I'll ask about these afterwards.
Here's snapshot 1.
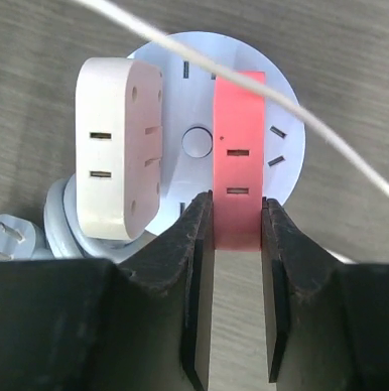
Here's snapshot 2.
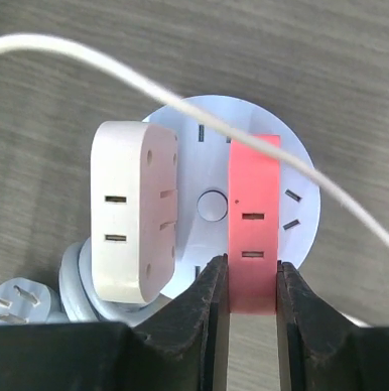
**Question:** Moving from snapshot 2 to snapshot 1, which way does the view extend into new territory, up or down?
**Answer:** Down

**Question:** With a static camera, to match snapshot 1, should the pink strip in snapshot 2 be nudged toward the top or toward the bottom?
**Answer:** Toward the top

